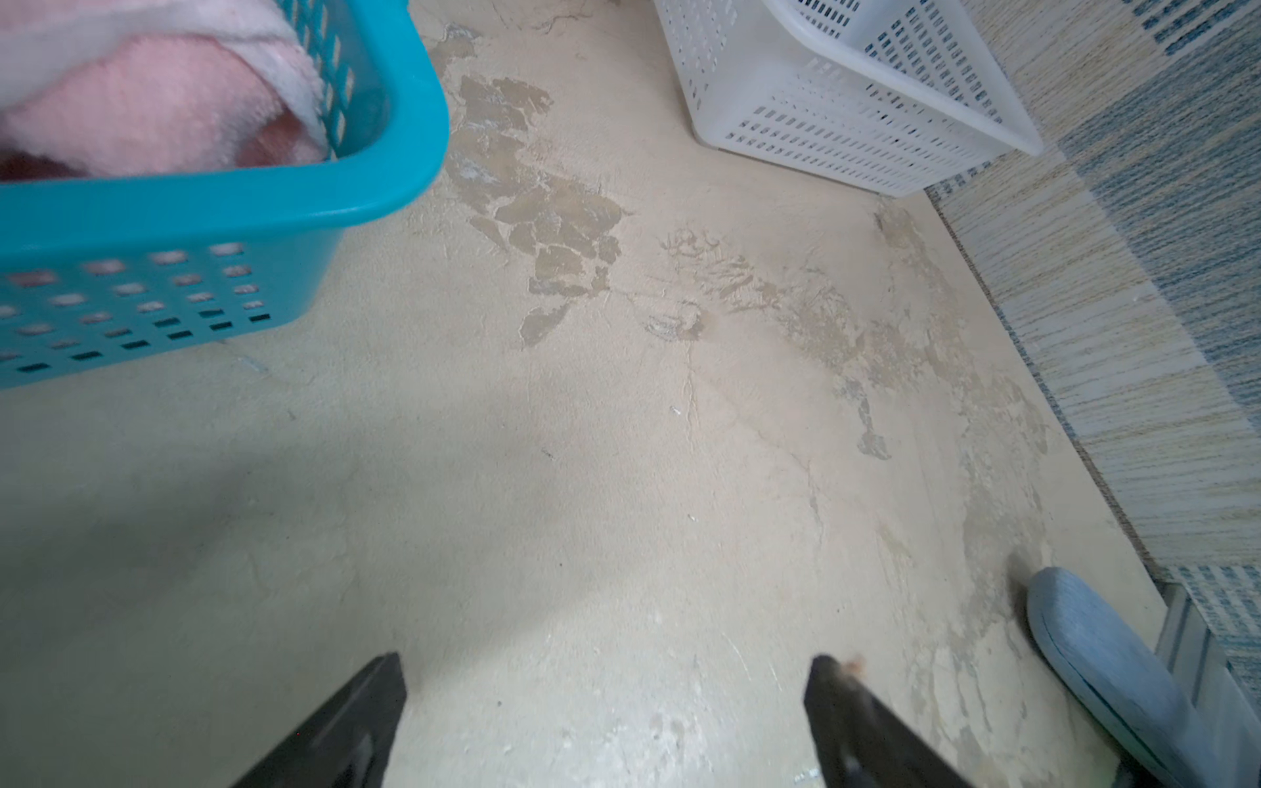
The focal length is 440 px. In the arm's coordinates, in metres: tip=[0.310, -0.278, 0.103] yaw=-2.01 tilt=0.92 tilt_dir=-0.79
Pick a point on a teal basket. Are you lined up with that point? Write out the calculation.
Teal basket: pixel (204, 204)
Going straight down, the gripper lands at: (502, 604)
Gap right in the picture ≈ -0.082 m
Gap up in the picture ≈ 0.069 m
Picture right, in the arm's axes = (cos(yaw), sin(yaw)) = (cos(-2.01), sin(-2.01)) = (-0.425, -0.905)
Picture up, in the arm's axes = (-sin(yaw), cos(yaw)) = (0.905, -0.425)
Move = gap right * picture right + gap up * picture up = -0.082 * (-0.425, -0.905) + 0.069 * (0.905, -0.425) = (0.097, 0.045) m
Goal = tip + move = (0.310, -0.278) + (0.097, 0.045) = (0.407, -0.233) m
Distance to move = sqrt(0.097^2 + 0.045^2) = 0.107 m
Lined up (within 0.02 m)? 0.107 >= 0.02, so no
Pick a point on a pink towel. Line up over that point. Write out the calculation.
Pink towel: pixel (136, 102)
Going straight down, the gripper lands at: (502, 604)
Gap right in the picture ≈ -0.096 m
Gap up in the picture ≈ 0.085 m
Picture right, in the arm's axes = (cos(yaw), sin(yaw)) = (cos(-2.01), sin(-2.01)) = (-0.425, -0.905)
Picture up, in the arm's axes = (-sin(yaw), cos(yaw)) = (0.905, -0.425)
Move = gap right * picture right + gap up * picture up = -0.096 * (-0.425, -0.905) + 0.085 * (0.905, -0.425) = (0.118, 0.051) m
Goal = tip + move = (0.310, -0.278) + (0.118, 0.051) = (0.428, -0.227) m
Distance to move = sqrt(0.118^2 + 0.051^2) = 0.129 m
Already lined up (within 0.02 m)? 0.129 >= 0.02, so no
